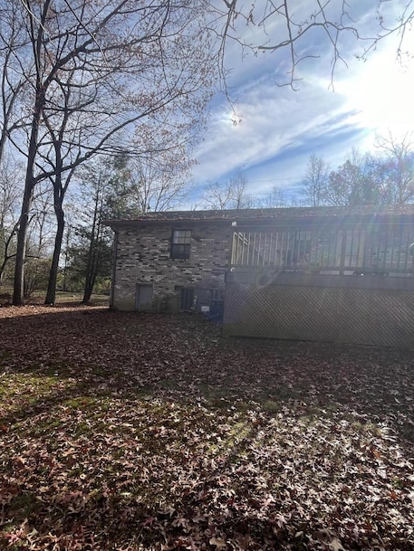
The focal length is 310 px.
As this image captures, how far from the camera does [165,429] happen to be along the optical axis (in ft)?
10.9

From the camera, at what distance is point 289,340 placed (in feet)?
23.4

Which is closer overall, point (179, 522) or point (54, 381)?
point (179, 522)

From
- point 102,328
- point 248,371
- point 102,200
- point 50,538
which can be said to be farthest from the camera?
point 102,200

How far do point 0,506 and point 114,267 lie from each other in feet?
38.9

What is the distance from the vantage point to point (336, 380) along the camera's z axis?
16.1 feet

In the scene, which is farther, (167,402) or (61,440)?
(167,402)

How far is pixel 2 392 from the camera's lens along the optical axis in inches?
162

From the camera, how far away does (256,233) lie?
7.95 m

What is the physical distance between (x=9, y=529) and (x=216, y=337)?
611 cm

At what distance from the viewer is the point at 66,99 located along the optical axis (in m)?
12.9

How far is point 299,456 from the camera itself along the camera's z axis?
2845mm

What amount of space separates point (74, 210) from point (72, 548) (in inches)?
836

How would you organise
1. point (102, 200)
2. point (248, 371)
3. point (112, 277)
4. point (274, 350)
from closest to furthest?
point (248, 371) → point (274, 350) → point (112, 277) → point (102, 200)

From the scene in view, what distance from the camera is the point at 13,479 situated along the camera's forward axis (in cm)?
243

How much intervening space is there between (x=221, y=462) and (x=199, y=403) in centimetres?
133

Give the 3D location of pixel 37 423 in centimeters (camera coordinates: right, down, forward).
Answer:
(-195, 172, 333)

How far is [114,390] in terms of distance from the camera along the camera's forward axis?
437 cm

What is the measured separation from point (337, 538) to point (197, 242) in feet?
37.7

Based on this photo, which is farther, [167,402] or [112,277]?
[112,277]

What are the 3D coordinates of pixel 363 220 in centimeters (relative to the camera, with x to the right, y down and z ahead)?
(421, -140, 859)

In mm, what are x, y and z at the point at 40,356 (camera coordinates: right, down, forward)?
(-3278, 1638, 5871)

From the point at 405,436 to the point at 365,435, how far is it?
433 millimetres
